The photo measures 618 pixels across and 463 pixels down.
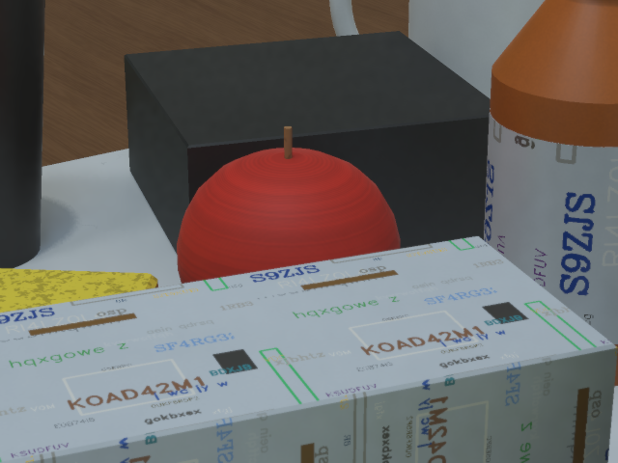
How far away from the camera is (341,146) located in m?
0.559

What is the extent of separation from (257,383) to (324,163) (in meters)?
0.164

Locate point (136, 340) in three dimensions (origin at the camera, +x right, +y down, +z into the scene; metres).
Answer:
(-0.039, 0.025, 0.353)

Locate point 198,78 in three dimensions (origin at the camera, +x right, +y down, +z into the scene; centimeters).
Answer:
(-4.4, -6.1, 61.4)

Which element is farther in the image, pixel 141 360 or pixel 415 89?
pixel 415 89

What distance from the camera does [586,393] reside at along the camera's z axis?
0.353m

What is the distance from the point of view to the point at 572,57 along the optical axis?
0.457m

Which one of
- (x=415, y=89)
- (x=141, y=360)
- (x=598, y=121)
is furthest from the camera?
(x=415, y=89)

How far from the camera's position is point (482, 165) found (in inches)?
22.79

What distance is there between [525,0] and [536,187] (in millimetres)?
215

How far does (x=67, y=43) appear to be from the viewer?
3812 mm

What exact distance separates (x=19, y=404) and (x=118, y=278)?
161 mm

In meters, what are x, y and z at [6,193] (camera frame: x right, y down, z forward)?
(-0.110, -0.014, 0.559)

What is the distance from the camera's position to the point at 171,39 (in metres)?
3.850

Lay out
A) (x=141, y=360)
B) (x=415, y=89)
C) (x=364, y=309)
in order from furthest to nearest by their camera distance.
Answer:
(x=415, y=89)
(x=364, y=309)
(x=141, y=360)

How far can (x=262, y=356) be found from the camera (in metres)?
0.346

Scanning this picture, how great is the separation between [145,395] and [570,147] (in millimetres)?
182

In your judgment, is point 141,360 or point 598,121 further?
point 598,121

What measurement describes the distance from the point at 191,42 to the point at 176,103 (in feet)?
10.723

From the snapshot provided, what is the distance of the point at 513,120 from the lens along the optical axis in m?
0.469

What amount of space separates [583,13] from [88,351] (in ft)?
0.639

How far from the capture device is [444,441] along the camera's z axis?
34.3 cm

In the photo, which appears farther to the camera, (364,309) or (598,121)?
(598,121)
